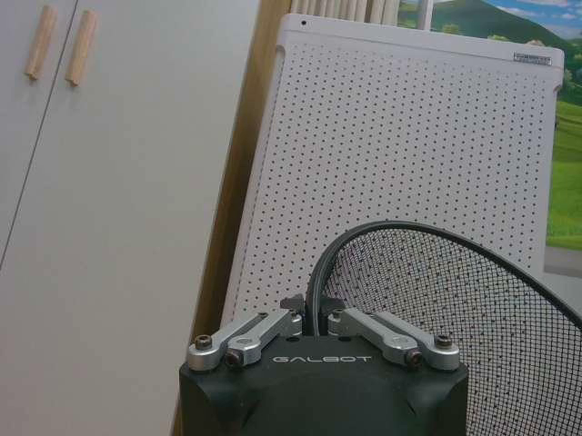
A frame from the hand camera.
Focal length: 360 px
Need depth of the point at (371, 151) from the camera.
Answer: approximately 63.1 cm
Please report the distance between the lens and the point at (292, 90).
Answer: approximately 65.6 cm
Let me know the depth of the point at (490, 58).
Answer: approximately 65.6 cm
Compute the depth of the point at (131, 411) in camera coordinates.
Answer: approximately 57.3 cm
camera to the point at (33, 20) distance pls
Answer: approximately 64.9 cm
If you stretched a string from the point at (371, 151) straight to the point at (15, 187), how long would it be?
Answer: approximately 62.5 cm
